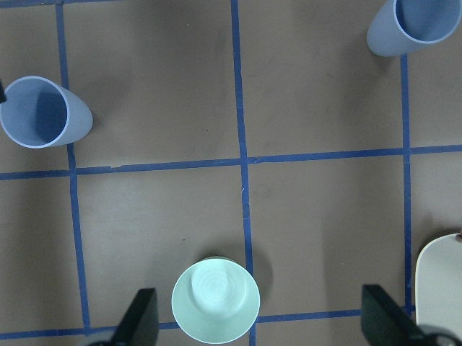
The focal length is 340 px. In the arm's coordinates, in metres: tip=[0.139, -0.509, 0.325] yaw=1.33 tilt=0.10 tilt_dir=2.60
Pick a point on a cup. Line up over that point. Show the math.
Cup: at (42, 115)
Where the gripper would land: (236, 211)
Gap right in the image ~ -0.258 m
Gap up in the image ~ 0.141 m
Image right, in the arm's axes = (cos(yaw), sin(yaw)) = (cos(1.33), sin(1.33)) = (0.238, 0.971)
Image up, in the arm's axes = (-sin(yaw), cos(yaw)) = (-0.971, 0.238)
Move = gap right * image right + gap up * image up = -0.258 * (0.238, 0.971) + 0.141 * (-0.971, 0.238) = (-0.198, -0.217) m
New position = tip + move = (0.139, -0.509) + (-0.198, -0.217) = (-0.059, -0.726) m
Distance to move = sqrt((-0.198)**2 + (-0.217)**2) = 0.294 m
Lined up to begin with (within 0.02 m)? 0.294 >= 0.02, so no
